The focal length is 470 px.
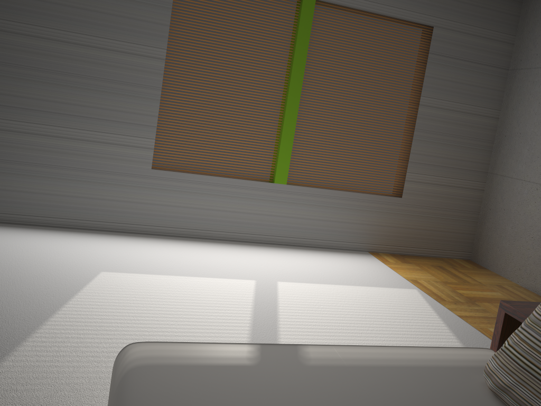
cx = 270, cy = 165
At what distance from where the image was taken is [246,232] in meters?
4.94

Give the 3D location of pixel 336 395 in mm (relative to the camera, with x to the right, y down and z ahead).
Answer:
(209, 730, 1487)

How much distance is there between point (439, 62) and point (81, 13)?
3751 millimetres

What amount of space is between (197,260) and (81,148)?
5.06 ft

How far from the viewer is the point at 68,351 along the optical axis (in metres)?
2.43

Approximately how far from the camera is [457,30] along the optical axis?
5.22 m

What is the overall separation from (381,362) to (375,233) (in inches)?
145

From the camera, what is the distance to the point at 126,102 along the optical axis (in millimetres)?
4450

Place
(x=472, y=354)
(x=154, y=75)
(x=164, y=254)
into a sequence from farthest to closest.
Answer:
(x=154, y=75) > (x=164, y=254) > (x=472, y=354)

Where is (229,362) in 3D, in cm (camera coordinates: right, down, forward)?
(-14, 67, 158)

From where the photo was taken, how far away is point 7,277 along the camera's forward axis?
3.19 m

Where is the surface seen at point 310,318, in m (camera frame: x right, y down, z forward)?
(0.28, 1.08, 3.29)

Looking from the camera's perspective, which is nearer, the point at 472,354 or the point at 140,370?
the point at 140,370

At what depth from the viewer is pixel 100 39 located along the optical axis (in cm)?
432

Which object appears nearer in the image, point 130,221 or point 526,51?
point 130,221

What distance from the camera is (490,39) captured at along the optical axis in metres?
5.34

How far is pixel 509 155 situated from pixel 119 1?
4.45 metres

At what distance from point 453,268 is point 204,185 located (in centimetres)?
291

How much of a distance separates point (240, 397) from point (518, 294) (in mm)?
4140

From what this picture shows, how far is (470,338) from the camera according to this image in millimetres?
3383

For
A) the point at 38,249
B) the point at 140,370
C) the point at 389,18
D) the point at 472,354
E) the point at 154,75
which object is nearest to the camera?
the point at 140,370

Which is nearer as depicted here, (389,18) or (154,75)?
(154,75)

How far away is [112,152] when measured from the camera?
4.48 m
